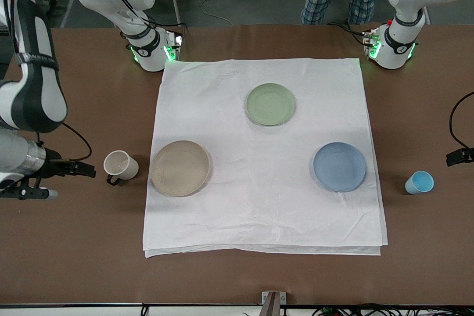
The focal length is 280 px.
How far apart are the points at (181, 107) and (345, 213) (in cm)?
80.0
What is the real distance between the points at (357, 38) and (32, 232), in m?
1.565
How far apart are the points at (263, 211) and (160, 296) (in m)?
0.456
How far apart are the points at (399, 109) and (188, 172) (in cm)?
91.8
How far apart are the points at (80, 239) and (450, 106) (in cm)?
156.4
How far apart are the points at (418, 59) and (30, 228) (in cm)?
173.3
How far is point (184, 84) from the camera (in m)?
1.264
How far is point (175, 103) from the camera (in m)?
1.218
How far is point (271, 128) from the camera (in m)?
1.177
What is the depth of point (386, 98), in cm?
121.8
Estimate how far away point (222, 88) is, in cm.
124.2
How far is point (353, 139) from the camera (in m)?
1.159
